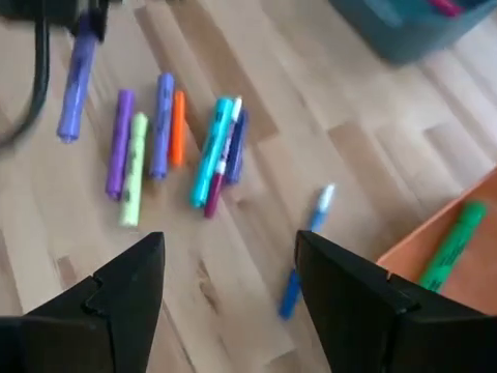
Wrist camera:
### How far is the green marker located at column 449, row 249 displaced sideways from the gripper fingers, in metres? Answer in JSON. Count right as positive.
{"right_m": 0.214}

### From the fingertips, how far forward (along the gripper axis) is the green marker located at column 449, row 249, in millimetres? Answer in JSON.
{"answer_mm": 166}

